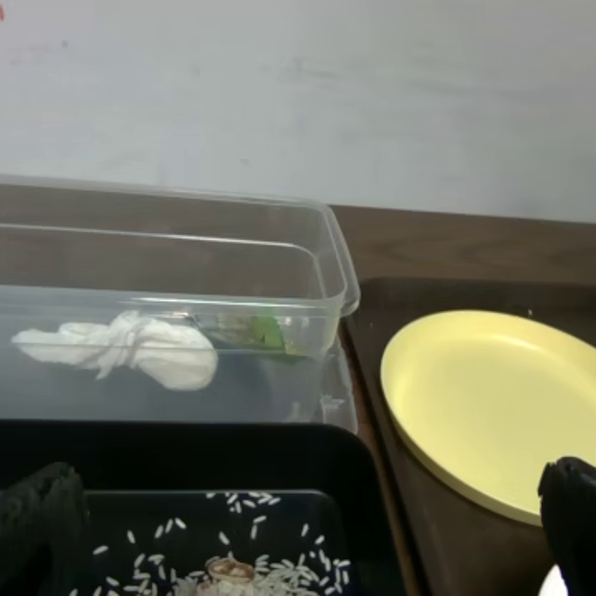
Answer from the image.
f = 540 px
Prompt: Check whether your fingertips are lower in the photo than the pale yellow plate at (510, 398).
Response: yes

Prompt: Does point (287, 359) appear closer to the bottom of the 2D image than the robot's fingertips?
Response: no

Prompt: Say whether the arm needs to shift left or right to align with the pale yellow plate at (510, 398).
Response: right

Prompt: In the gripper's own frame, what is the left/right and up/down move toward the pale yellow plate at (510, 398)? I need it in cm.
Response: 13.7 cm to the right, 15.0 cm down

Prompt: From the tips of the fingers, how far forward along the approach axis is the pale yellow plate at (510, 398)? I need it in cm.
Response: 22.9 cm

